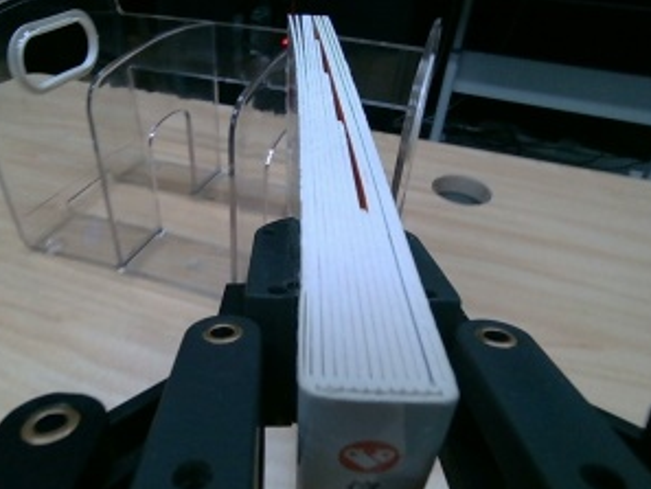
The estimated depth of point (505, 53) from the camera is 1.634 meters.
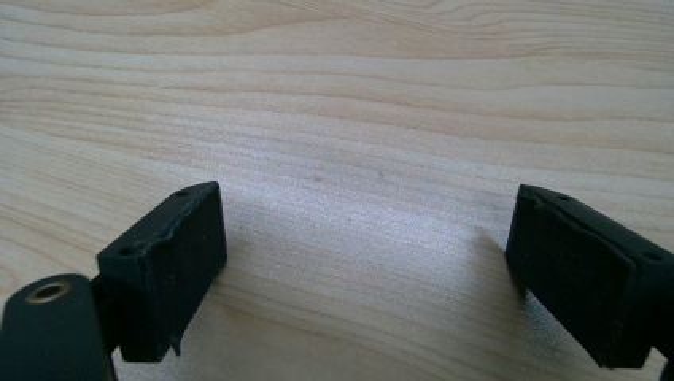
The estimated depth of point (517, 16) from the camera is 0.146 meters.
